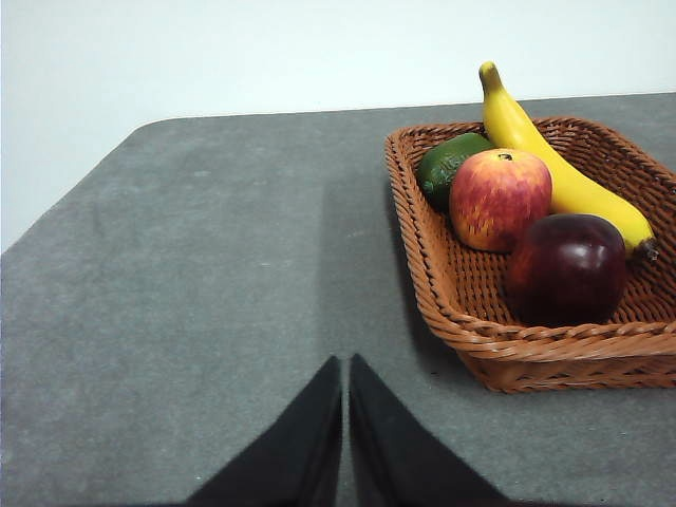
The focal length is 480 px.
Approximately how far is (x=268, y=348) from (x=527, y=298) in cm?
15.5

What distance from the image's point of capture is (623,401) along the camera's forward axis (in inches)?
9.90

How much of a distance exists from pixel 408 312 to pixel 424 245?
6.4 cm

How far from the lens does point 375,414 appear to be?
3.55 inches

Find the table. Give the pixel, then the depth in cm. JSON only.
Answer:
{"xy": [190, 296], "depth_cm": 34.2}

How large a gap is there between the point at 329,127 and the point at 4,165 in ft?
1.635

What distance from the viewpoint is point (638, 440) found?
232mm

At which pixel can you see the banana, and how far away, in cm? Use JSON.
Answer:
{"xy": [559, 169], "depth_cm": 36.2}

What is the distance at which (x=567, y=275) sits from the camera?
9.92 inches

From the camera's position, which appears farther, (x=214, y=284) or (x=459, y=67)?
(x=459, y=67)

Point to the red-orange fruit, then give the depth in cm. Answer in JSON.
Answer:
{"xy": [498, 198], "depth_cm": 31.7}

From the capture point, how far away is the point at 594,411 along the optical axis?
0.811 feet

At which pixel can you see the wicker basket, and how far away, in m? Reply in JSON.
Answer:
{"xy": [444, 285], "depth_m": 0.250}

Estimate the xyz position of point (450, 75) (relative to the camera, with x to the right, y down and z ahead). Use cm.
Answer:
(14.9, -25.6, 68.8)

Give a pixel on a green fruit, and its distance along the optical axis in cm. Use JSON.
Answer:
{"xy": [448, 165], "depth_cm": 37.9}

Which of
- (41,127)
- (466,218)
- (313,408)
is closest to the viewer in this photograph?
(313,408)

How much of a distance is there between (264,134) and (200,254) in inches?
11.52

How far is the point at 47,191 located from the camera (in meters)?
0.754

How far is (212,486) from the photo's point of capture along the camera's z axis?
0.232 ft

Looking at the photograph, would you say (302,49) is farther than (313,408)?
Yes

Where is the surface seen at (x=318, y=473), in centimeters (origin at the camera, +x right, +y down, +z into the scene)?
(-0.5, 3.8, 8.3)

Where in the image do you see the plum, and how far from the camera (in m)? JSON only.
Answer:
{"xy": [565, 269], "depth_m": 0.252}

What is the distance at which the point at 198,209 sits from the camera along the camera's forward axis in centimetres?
45.6
